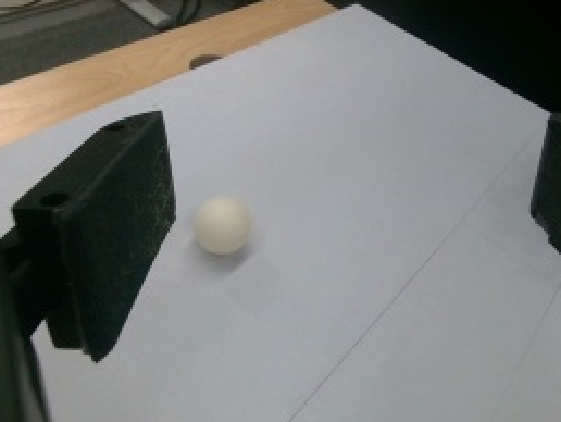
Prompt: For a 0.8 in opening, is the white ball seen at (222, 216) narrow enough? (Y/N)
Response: N

